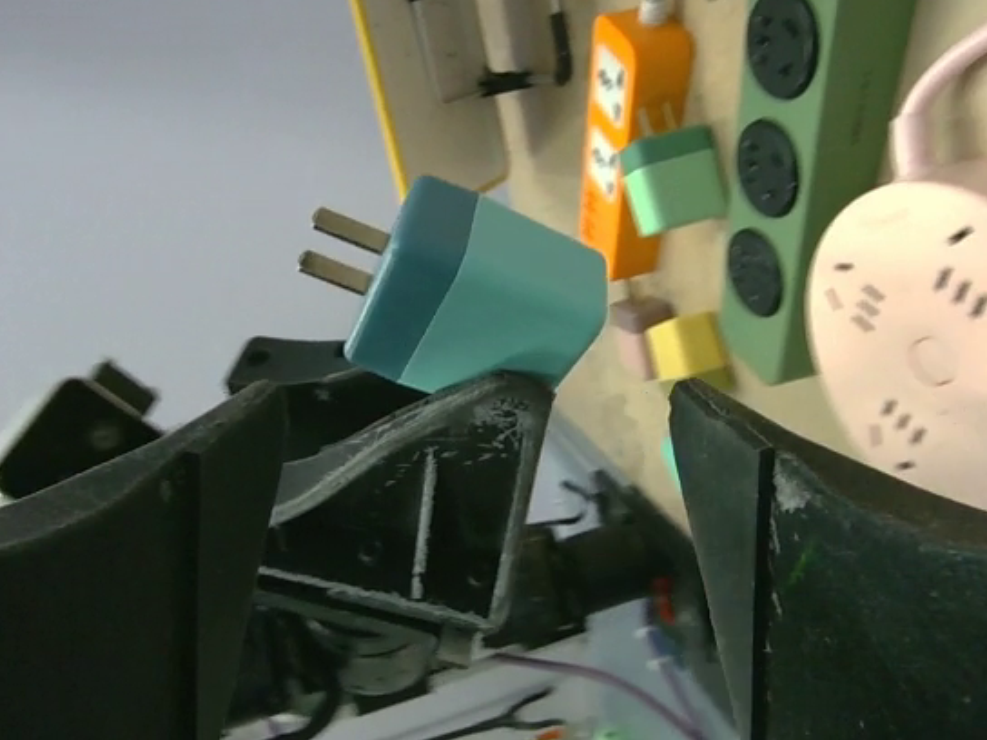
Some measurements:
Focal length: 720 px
If the orange power strip at (x=643, y=62) were moved to exactly where the green power strip at (x=828, y=29) is, would it look bigger in the photo? Answer: yes
Flicking between left and right images of a stereo camera here, which would appear to jump less: the orange power strip at (x=643, y=62) or the green power strip at (x=828, y=29)? Answer: the orange power strip
A curtain drawn across the picture starting from the left side would cover which first, the green power strip at (x=828, y=29) or the orange power strip at (x=643, y=62)? Answer: the orange power strip
Coming at the green power strip at (x=828, y=29) from the side opposite the gripper: is that from the left or right in the image? Answer: right
